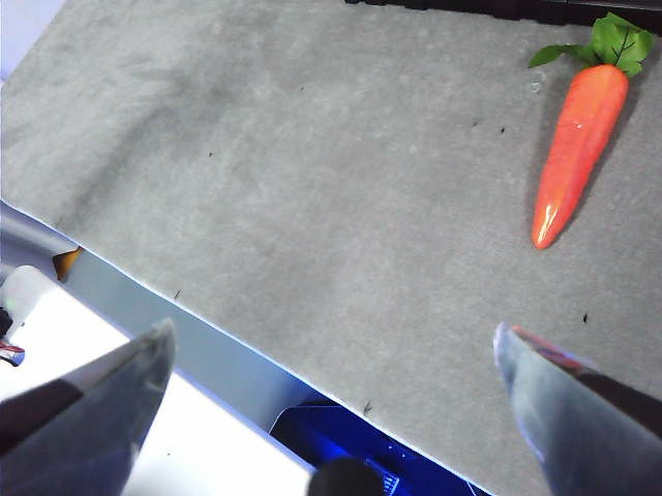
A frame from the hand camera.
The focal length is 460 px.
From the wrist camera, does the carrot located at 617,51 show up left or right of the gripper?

Looks like right.

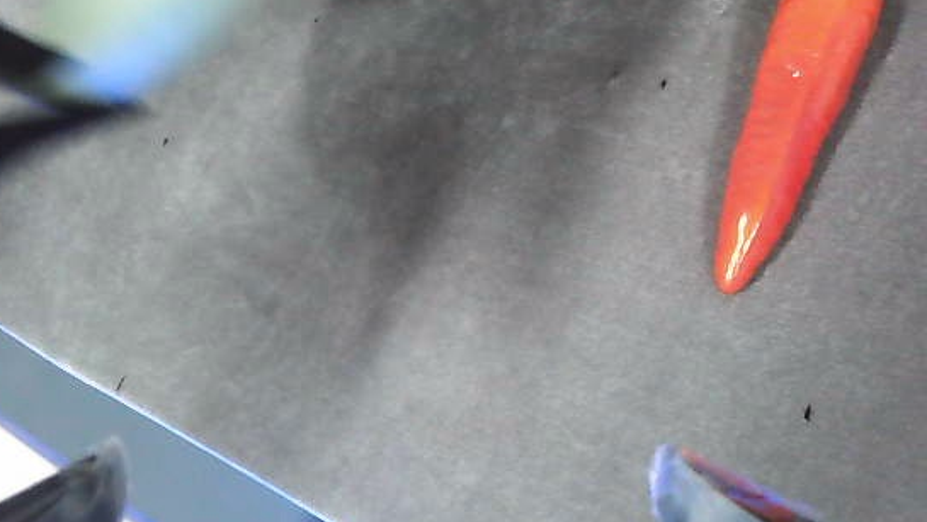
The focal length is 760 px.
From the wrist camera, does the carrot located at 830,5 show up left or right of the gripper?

Looks like right.

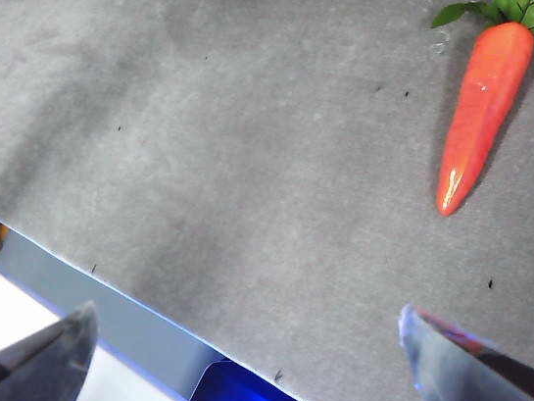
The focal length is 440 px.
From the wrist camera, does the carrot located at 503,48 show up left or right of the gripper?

Looks like right.

